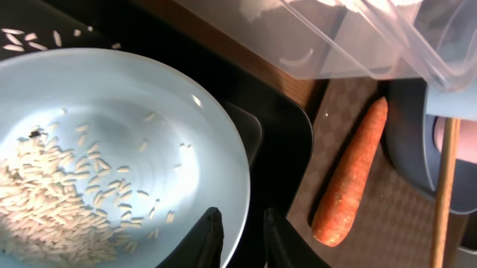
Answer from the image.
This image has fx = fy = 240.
From where this photo was taken, how far away is the orange carrot @ [333, 219]? I need it in mm. A rough figure will do.
The range from the camera to the orange carrot @ [333, 219] is 183 mm.

From the jaws, how far left or right is the orange carrot @ [333, 219]? I need it in mm. A rough figure will do.
To be in line with the orange carrot @ [333, 219], the fingertips should slide 72 mm to the right.

